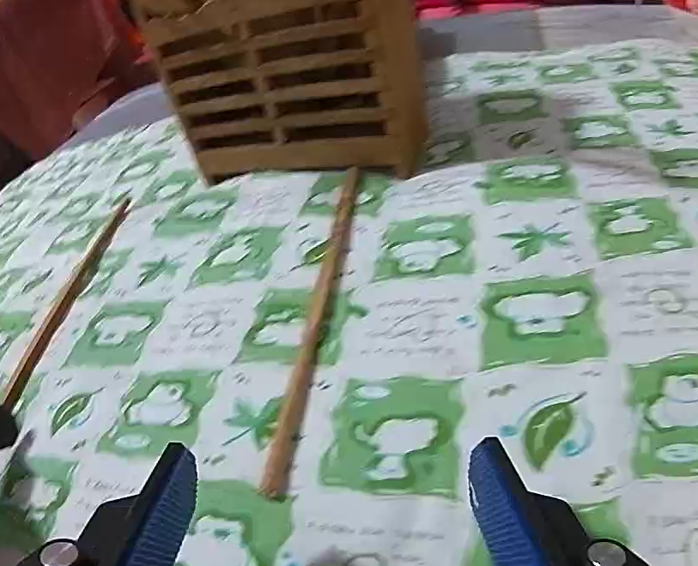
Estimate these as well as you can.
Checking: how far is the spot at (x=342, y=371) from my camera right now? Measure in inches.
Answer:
About 7.3 inches
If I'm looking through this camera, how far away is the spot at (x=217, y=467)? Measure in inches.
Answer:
About 6.4 inches
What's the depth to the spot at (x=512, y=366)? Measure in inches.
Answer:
About 6.5 inches
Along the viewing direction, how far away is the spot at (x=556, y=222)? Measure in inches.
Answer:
About 8.6 inches
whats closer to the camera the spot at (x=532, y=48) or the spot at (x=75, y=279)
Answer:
The spot at (x=75, y=279)
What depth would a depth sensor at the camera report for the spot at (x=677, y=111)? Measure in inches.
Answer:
About 10.6 inches
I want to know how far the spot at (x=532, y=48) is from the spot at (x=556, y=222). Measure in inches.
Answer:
About 10.9 inches
